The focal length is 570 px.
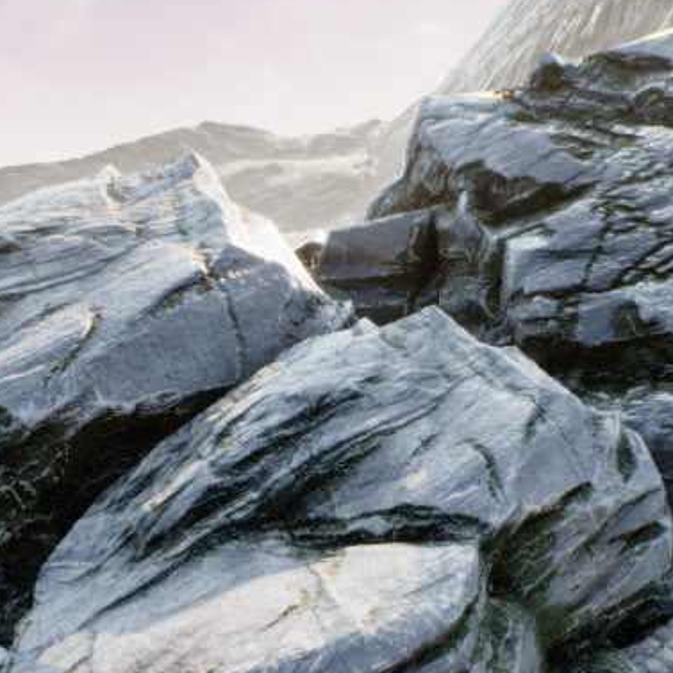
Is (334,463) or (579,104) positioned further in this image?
(579,104)

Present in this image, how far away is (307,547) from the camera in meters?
5.51

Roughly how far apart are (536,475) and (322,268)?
31.8ft

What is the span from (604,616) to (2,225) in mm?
13223

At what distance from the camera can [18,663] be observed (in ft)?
18.2

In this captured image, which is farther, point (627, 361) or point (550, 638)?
point (627, 361)

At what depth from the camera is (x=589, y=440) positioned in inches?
228

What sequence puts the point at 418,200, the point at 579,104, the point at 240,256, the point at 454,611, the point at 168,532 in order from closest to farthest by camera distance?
the point at 454,611, the point at 168,532, the point at 240,256, the point at 579,104, the point at 418,200

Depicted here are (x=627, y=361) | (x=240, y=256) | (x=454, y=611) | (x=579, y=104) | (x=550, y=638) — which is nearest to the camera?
(x=454, y=611)

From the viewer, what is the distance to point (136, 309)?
8.82 metres

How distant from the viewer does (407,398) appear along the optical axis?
6.72 m

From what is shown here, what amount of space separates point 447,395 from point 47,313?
7.30m

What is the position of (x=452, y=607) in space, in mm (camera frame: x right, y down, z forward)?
(834, 1959, 3974)

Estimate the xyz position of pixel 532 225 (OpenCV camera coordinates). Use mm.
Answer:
(3348, -1849, 9911)

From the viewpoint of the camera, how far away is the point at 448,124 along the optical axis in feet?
43.0

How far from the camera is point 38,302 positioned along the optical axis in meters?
10.4

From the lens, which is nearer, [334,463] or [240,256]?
[334,463]

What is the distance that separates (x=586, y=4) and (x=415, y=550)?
94367 millimetres

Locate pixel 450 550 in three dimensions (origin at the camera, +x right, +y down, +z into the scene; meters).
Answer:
(0.93, 1.75, 4.51)

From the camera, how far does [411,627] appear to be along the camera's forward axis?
3902 mm

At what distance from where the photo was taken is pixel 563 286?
8.59 metres

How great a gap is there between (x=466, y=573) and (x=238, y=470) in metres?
3.11

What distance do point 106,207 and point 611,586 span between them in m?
12.7
